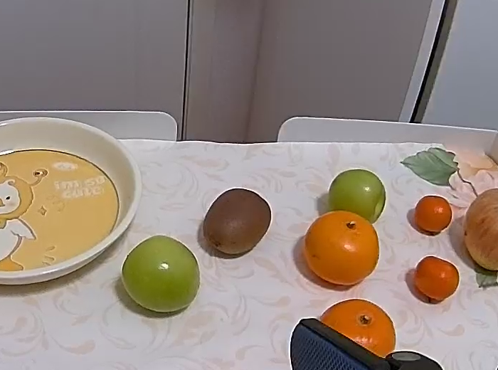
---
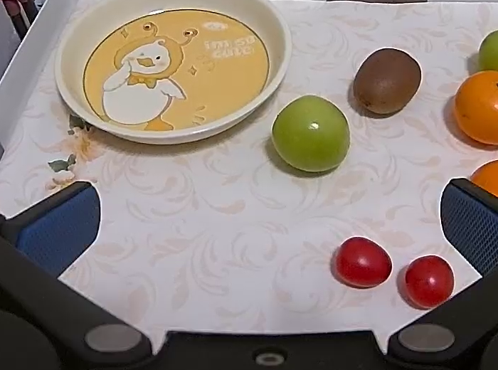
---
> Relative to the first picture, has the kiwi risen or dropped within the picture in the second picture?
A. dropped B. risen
B
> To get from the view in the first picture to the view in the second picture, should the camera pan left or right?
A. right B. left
B
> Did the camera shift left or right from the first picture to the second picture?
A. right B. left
B
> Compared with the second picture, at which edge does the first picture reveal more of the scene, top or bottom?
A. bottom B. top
B
